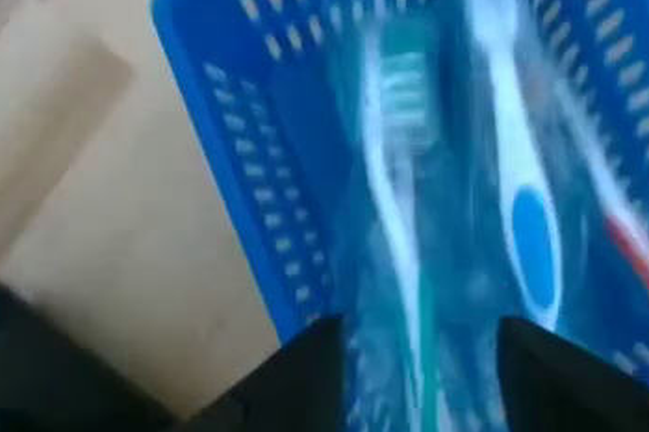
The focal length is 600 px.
gripper advance to level with the blue basket seen at 251,8: 68 millimetres
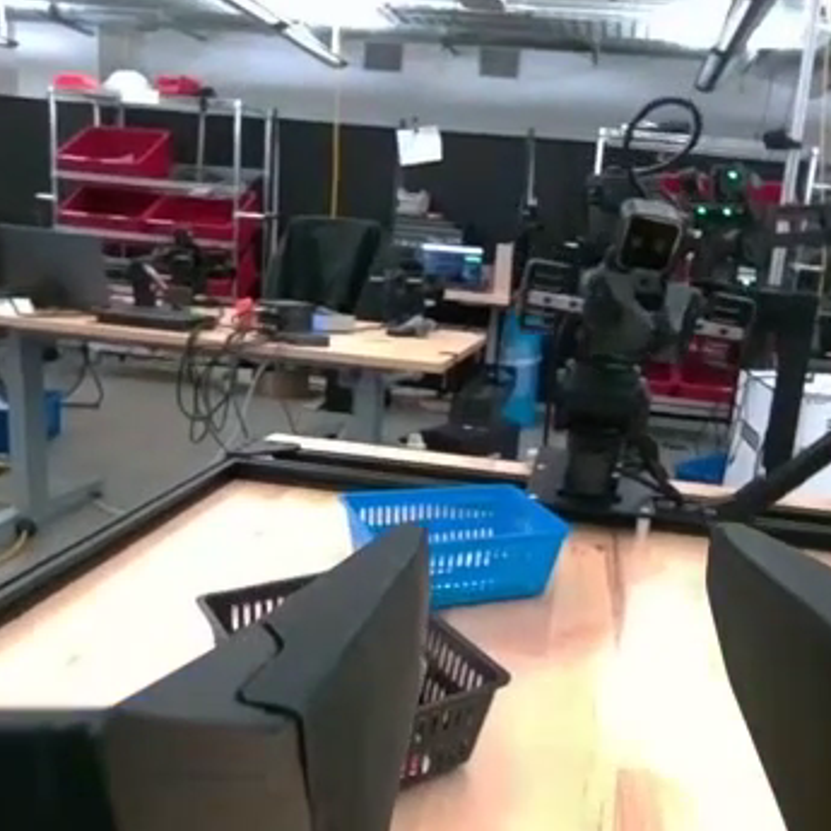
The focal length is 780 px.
gripper advance to level with the black basket seen at 461,675: 243 millimetres
